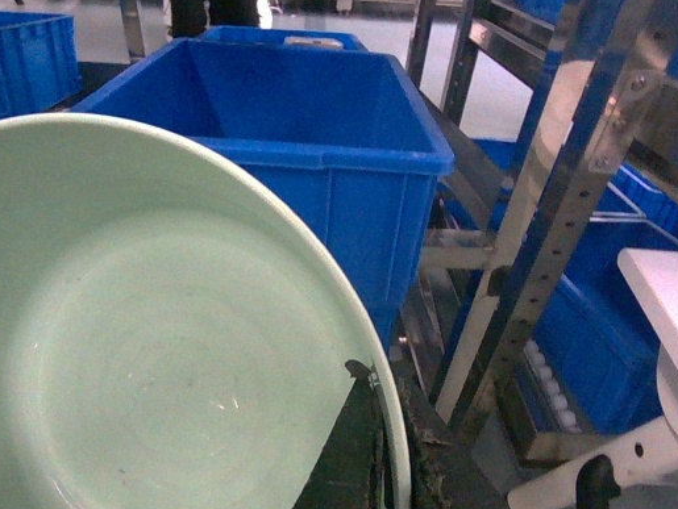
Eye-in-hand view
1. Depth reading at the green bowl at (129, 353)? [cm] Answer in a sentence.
That's 12.7 cm.
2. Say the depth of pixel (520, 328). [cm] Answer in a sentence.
I'd estimate 86.5 cm.
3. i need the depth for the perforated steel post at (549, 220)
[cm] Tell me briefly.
Depth: 72.5 cm.
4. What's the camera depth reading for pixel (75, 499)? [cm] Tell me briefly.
Depth: 12.7 cm.
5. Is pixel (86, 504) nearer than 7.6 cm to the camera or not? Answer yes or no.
No.
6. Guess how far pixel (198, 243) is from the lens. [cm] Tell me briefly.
About 11.7 cm from the camera.
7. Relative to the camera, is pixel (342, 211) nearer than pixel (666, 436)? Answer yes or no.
Yes.
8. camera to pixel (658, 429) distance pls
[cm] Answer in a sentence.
I'd estimate 62.1 cm.
